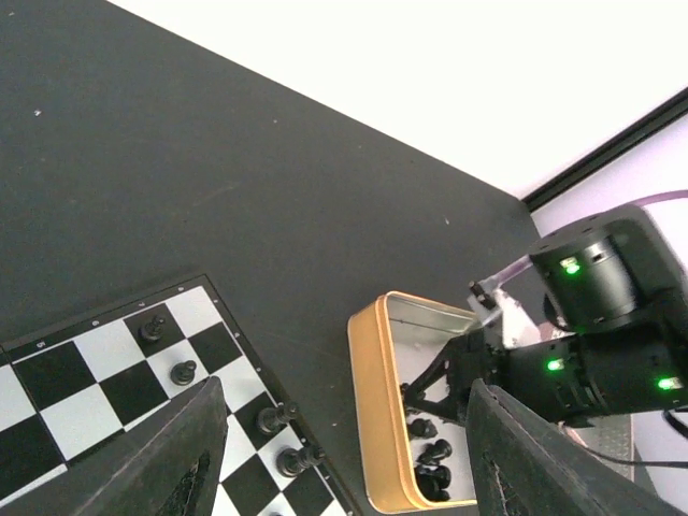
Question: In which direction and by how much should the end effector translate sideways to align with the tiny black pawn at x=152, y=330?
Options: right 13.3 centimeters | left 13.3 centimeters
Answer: left 13.3 centimeters

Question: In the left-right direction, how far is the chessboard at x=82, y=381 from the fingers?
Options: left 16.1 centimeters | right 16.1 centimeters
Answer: left 16.1 centimeters

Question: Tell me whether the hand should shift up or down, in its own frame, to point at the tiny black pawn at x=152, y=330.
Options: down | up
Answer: down

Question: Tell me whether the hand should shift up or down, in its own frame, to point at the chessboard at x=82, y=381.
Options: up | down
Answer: down

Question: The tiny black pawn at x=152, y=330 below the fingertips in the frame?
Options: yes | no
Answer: no

